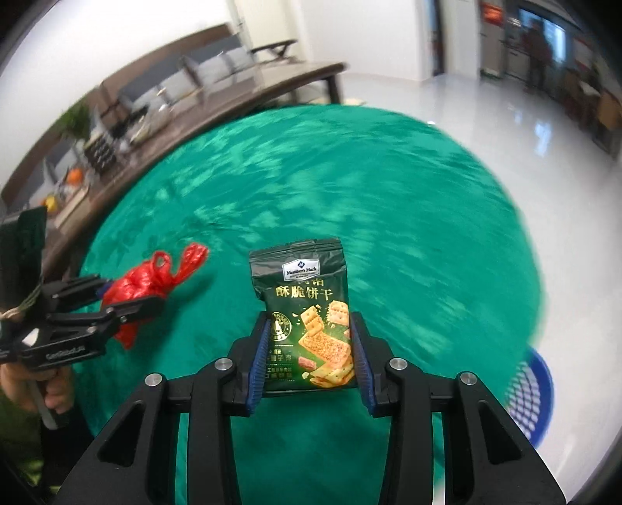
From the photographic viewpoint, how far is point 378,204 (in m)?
0.223

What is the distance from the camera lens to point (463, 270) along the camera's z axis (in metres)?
0.162

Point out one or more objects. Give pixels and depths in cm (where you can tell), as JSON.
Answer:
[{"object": "blue basket", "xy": [532, 391]}, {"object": "green rug", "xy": [350, 186], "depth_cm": 24.8}, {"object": "dark green cracker packet", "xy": [311, 318], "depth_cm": 11.0}]

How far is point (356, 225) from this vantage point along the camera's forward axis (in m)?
0.212

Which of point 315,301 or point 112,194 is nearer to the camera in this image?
point 315,301

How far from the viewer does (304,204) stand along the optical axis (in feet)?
0.800

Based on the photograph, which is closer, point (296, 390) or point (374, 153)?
point (296, 390)

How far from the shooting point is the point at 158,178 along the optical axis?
0.396 m

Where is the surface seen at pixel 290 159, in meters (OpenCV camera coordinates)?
(-0.025, -0.133, 0.309)

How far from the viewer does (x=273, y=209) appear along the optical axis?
249mm

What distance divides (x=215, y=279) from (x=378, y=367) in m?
0.172

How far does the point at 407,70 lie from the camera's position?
5.449 feet

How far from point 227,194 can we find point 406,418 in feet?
0.979

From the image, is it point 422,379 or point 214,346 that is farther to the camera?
point 214,346

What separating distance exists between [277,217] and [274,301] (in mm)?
140

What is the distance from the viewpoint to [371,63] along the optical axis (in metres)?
1.831

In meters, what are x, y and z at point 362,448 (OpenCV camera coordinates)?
(0.032, 0.112, 0.105)

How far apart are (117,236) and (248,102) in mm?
471
